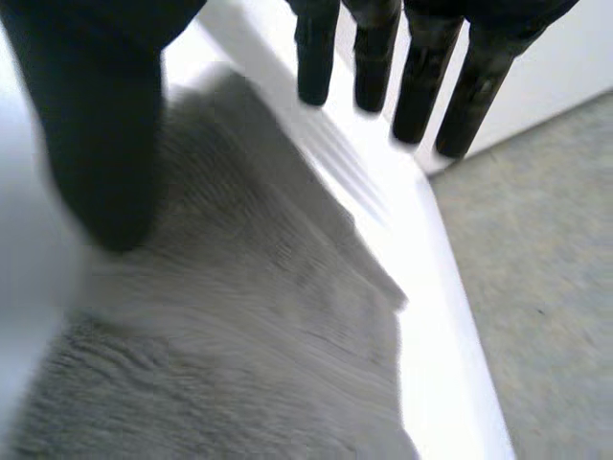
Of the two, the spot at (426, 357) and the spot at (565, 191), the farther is the spot at (565, 191).
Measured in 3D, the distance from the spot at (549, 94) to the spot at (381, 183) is 422 millimeters.
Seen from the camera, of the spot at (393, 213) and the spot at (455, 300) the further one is the spot at (455, 300).
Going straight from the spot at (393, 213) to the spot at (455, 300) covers 198 millimeters.
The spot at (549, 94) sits 687 millimeters from the camera.
